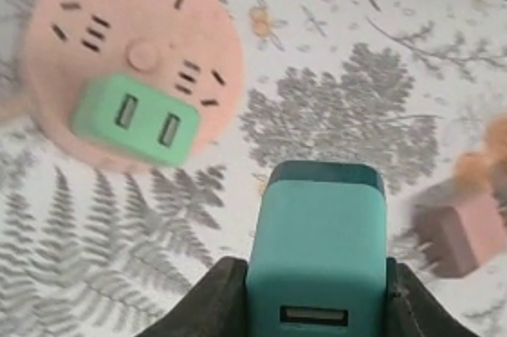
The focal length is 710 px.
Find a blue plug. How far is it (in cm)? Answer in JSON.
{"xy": [316, 276], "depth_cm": 12.6}
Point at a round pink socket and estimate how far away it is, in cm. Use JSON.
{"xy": [123, 11], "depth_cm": 32.2}
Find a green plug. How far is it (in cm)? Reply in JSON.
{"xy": [123, 114], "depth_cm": 26.2}
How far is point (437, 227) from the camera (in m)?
0.408
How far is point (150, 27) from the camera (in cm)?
32.7
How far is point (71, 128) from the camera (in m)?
0.303
